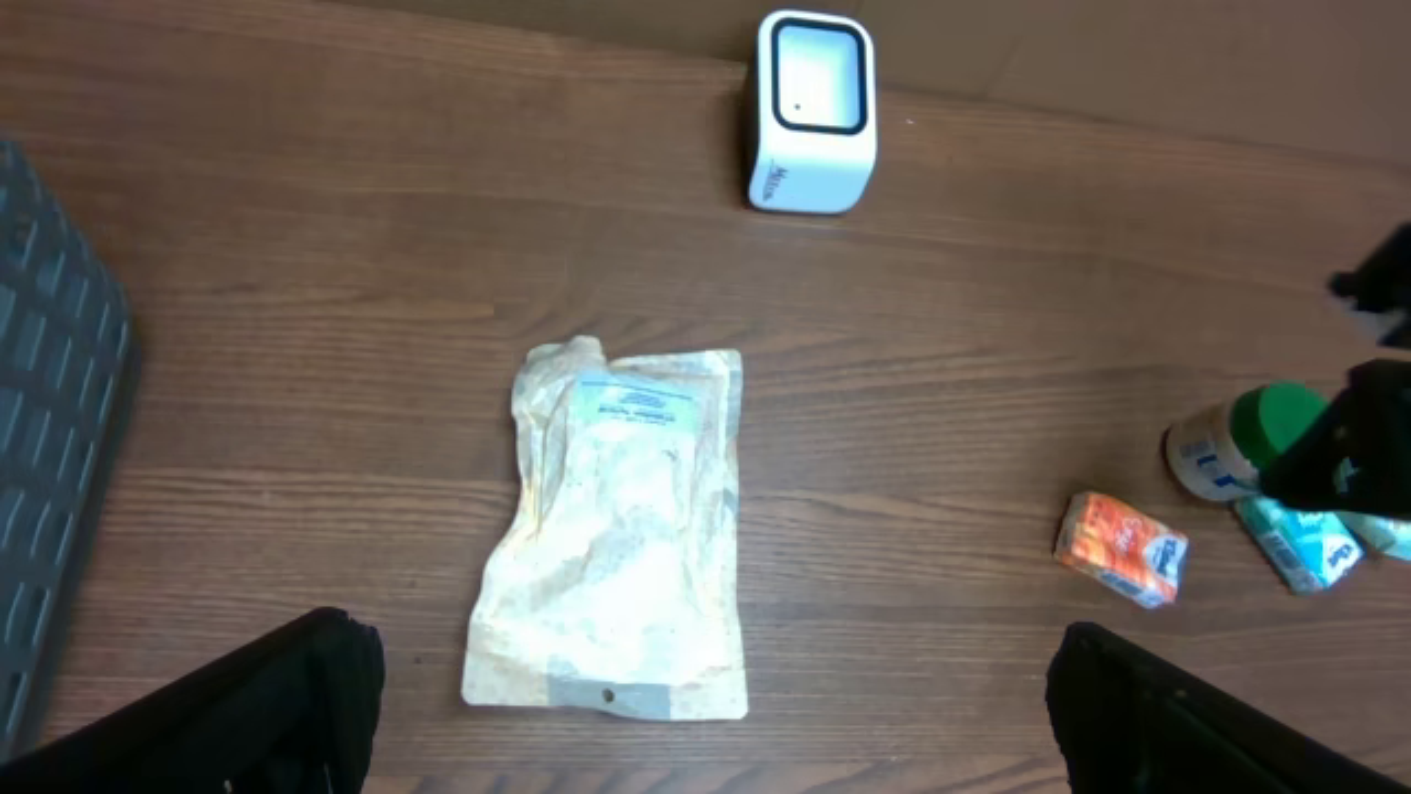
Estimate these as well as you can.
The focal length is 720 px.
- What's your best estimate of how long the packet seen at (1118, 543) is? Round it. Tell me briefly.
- Somewhere around 0.08m.
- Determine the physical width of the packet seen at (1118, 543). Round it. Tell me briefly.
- About 0.05m across.
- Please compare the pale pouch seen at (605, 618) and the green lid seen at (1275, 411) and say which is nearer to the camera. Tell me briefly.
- I'd say the pale pouch.
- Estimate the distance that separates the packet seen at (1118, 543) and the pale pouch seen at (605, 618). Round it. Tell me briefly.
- About 0.35m.
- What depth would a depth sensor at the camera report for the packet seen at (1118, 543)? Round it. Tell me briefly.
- Approximately 0.48m.
